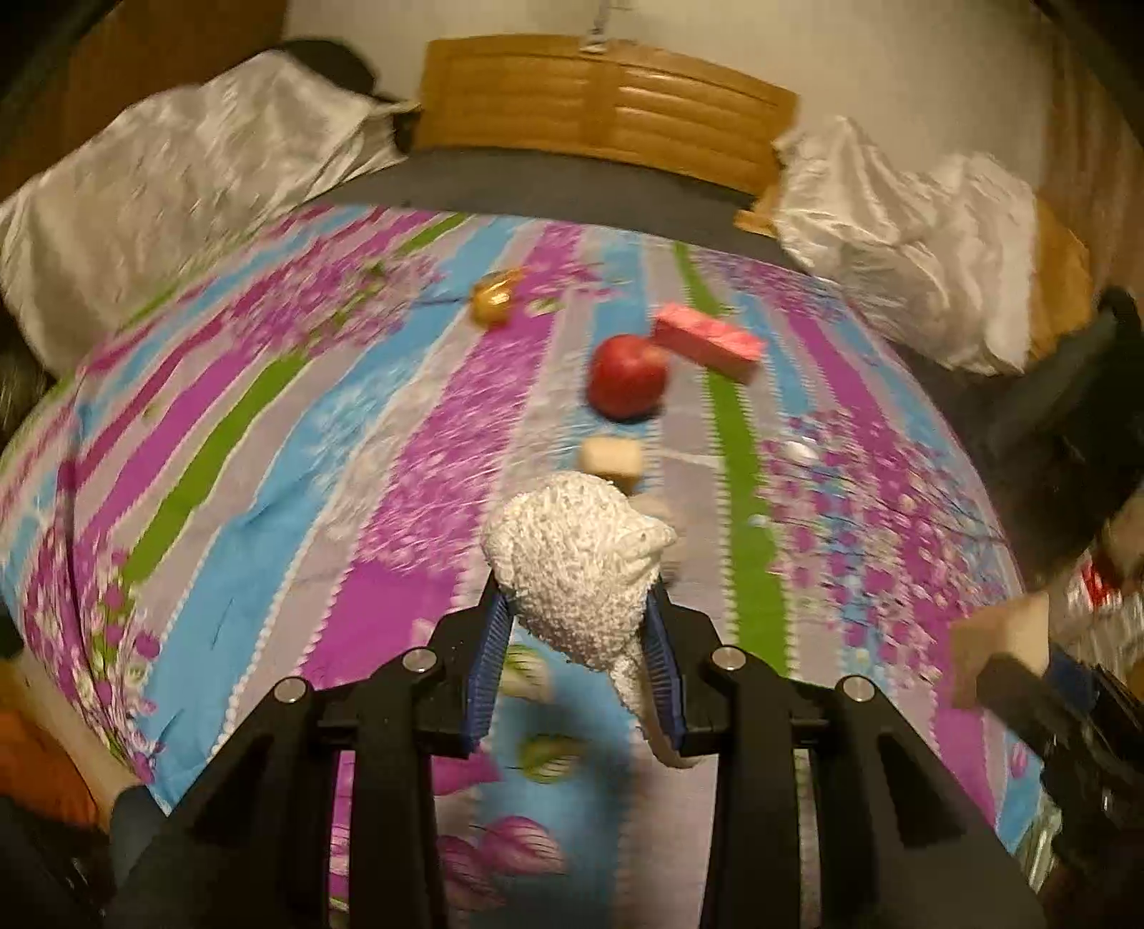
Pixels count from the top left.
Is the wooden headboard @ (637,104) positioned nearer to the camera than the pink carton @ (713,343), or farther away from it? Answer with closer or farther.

Farther.

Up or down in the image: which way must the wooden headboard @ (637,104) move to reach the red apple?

Down.

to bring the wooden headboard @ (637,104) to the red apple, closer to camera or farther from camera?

Closer.

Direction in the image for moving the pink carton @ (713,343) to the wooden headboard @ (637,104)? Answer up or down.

Up.

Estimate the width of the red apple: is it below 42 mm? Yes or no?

No.

